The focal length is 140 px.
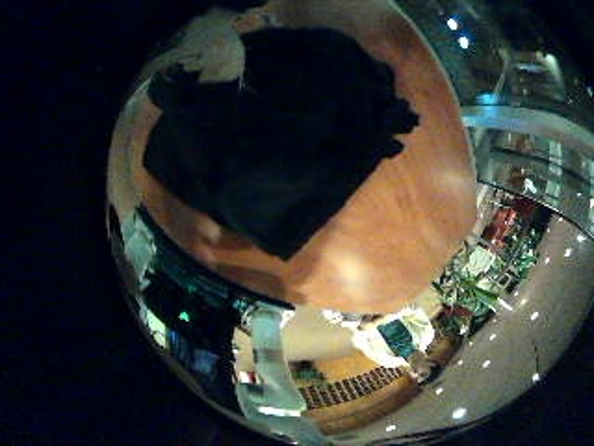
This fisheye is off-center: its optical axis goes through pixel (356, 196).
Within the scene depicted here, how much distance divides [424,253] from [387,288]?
6.32 inches

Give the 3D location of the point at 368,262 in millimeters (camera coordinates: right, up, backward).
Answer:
(28, -151, -297)

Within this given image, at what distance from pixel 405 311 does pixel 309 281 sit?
3.280ft

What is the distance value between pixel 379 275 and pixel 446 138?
38.0 cm

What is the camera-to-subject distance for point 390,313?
0.487m

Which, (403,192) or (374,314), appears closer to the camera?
(403,192)

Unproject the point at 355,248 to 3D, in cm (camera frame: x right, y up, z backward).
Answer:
(-0.2, -10.2, -26.6)

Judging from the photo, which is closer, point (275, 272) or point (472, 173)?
point (275, 272)

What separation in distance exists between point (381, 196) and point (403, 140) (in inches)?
4.25

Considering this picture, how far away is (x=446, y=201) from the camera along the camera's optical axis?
0.350 meters

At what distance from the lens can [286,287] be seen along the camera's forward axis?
232mm

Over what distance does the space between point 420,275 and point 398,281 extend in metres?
0.124

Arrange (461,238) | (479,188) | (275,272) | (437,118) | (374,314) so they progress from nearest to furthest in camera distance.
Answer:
(275,272) → (437,118) → (461,238) → (374,314) → (479,188)

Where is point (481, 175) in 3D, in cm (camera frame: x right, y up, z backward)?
(104.4, 17.2, -90.1)

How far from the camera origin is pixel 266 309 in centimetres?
28.2

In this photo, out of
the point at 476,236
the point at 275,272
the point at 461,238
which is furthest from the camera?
the point at 476,236

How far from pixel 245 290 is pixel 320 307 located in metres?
0.212

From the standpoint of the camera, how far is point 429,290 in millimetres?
2800

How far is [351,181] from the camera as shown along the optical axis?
0.183 meters

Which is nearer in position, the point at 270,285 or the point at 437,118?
the point at 270,285

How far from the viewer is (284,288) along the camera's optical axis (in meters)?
0.232

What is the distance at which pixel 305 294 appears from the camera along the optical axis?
0.846 feet

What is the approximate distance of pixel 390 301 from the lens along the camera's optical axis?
434 mm
